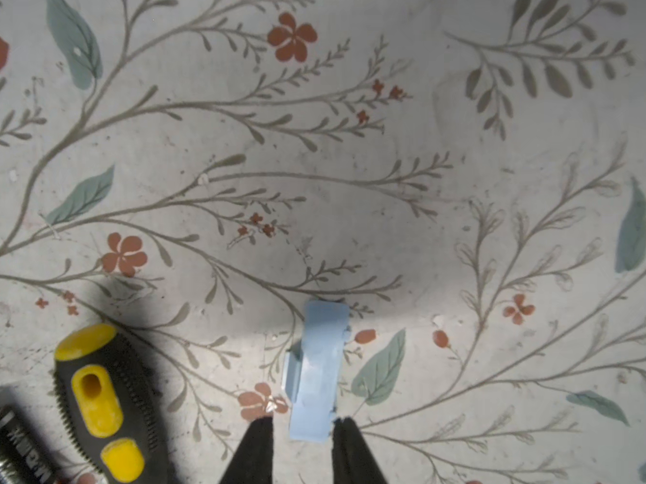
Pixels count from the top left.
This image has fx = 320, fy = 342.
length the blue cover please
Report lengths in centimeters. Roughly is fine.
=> 6 cm
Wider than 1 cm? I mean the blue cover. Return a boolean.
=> True
